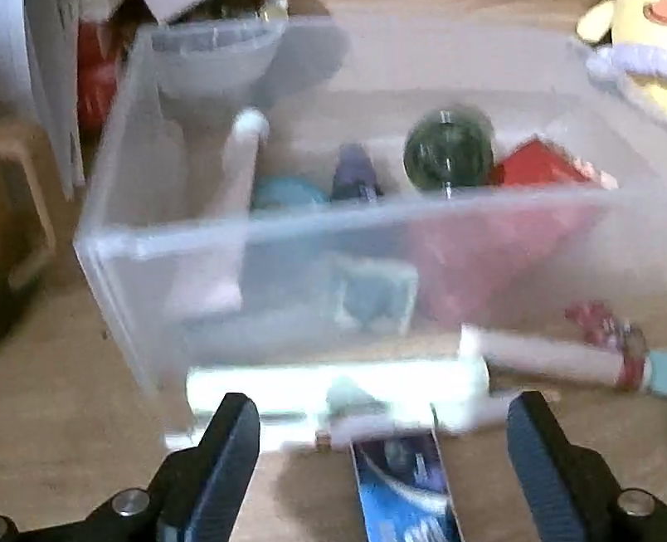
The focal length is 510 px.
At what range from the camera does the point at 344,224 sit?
0.455 feet

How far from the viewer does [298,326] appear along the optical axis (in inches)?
6.85

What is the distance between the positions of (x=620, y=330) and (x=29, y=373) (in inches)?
10.03

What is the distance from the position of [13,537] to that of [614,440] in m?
0.195

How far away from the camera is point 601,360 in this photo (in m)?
0.180

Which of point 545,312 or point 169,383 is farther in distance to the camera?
point 545,312

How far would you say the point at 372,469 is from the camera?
0.146m

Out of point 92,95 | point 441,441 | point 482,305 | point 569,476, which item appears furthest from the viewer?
point 92,95

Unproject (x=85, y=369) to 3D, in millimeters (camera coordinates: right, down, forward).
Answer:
(-100, 39, 185)

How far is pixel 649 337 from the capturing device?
20.5 cm

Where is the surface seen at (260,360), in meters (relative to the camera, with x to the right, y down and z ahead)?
(-0.027, 0.033, 0.187)

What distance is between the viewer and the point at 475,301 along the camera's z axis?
0.624ft

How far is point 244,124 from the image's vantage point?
261 mm

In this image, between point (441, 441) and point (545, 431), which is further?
point (441, 441)

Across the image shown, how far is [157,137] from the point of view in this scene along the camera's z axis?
242mm

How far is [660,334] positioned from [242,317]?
0.190 meters

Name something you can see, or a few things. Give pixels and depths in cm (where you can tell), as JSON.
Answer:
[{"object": "blue rectangular packet", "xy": [410, 508], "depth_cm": 13.7}, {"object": "clear plastic bin", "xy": [220, 251]}, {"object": "pale green-white tube", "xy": [336, 389], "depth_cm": 17.2}]

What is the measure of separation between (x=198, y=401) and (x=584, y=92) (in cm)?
27.1
